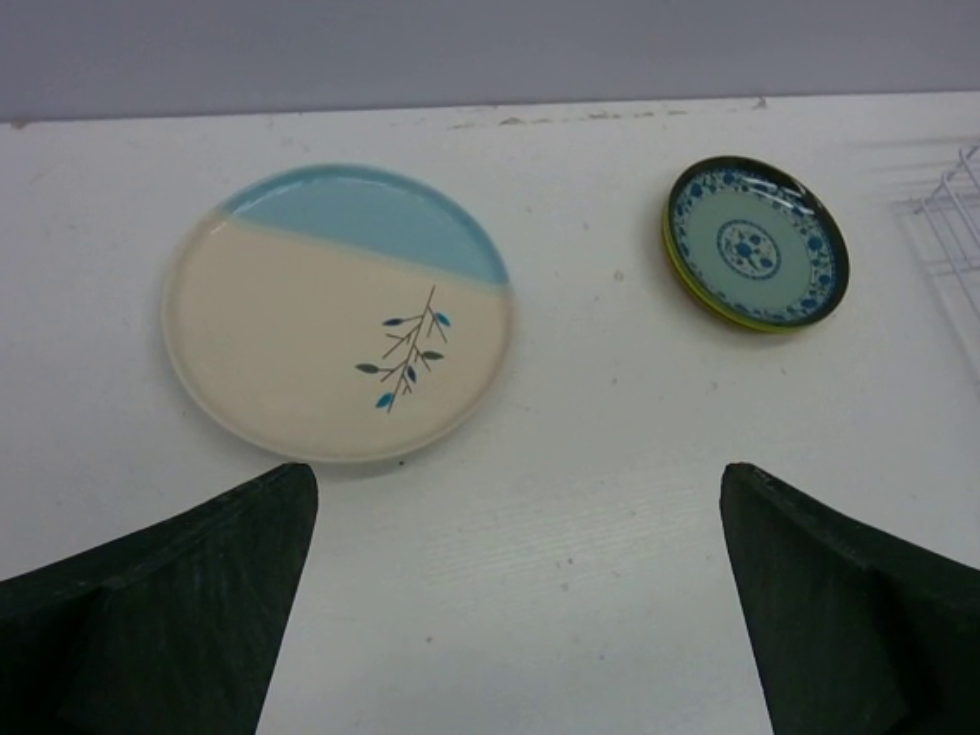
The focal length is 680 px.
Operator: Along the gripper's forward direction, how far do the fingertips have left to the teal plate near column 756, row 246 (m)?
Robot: approx. 0.332 m
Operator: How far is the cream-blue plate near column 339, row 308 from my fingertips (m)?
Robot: approx. 0.317 m
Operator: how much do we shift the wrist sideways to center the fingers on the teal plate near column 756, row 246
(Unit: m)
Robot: right by 0.168 m
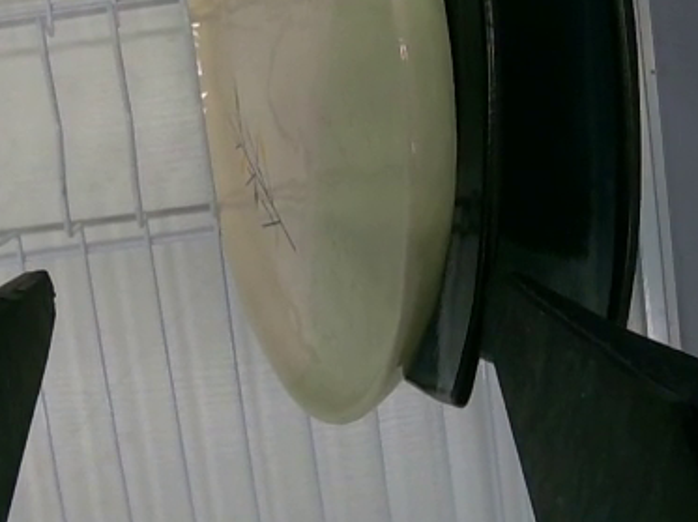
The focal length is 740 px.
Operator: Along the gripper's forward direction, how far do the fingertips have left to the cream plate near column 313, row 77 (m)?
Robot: approx. 0.071 m
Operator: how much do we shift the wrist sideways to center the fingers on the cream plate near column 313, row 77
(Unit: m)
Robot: right by 0.013 m
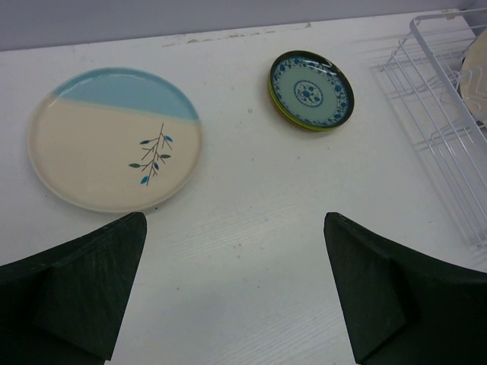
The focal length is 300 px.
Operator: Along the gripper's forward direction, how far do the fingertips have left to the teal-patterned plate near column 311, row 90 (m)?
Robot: approx. 0.348 m
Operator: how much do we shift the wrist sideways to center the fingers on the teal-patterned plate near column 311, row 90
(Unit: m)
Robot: right by 0.115 m
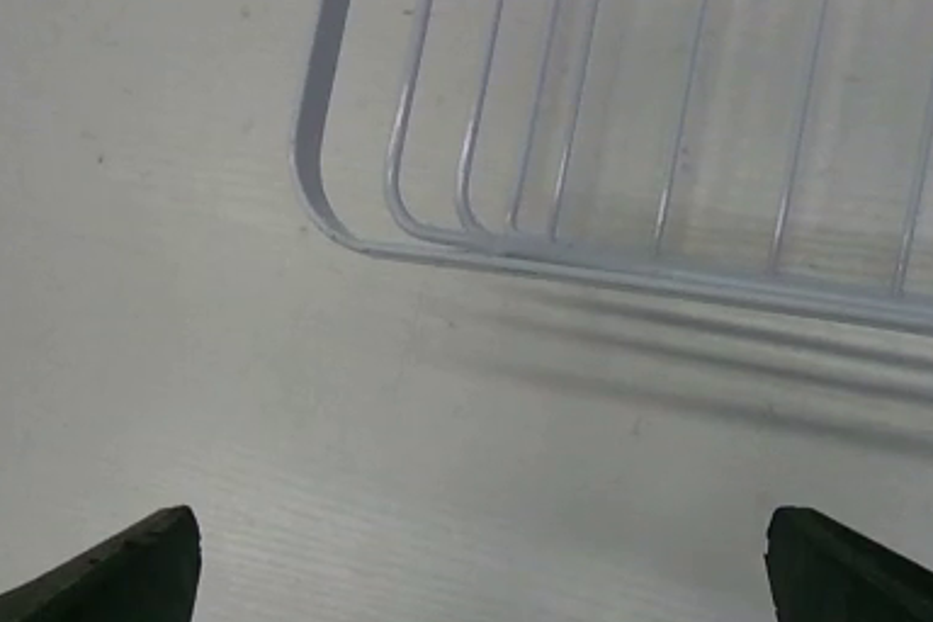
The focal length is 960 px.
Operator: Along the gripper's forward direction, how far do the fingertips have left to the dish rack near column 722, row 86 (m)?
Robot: approx. 0.158 m
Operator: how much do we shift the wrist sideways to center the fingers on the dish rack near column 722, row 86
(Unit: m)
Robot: right by 0.068 m
